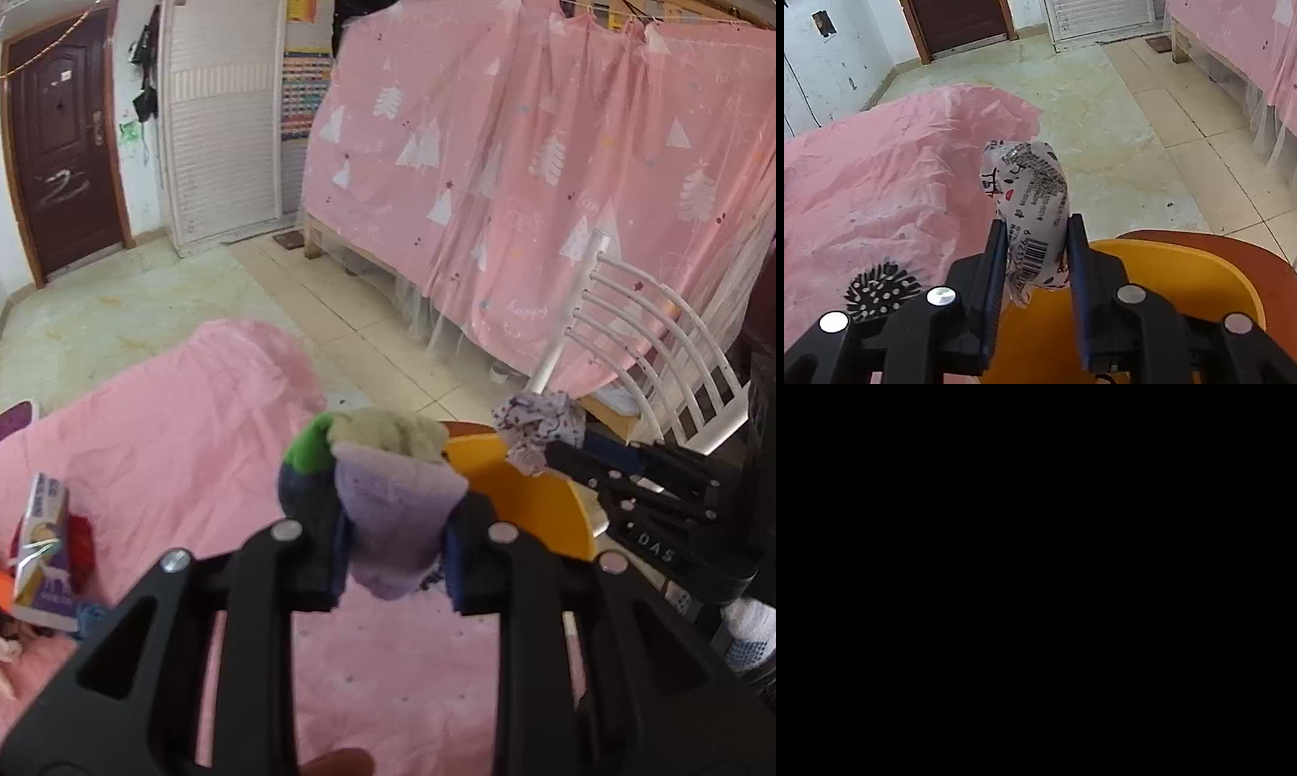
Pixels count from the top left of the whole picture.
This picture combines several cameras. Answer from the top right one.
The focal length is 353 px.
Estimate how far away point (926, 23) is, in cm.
292.3
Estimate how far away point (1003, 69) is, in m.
2.504
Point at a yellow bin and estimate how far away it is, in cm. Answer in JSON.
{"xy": [1178, 279], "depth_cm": 29.1}
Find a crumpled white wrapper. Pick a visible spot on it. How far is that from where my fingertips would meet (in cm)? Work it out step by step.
Where the fingertips would meet: at (1038, 238), depth ≈ 12.9 cm
Crumpled white wrapper: at (1031, 211), depth ≈ 11.5 cm
Forward = object depth - fingertip depth = 11.5 - 12.9 = -1.4 cm
Right of the fingertips ≈ -0.2 cm
Down from the fingertips ≈ -1.4 cm
Distance = sqrt(forward^2 + right^2 + down^2) = sqrt((-1.4)^2 + (-0.2)^2 + (-1.4)^2) = 2.0 cm
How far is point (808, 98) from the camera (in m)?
1.758
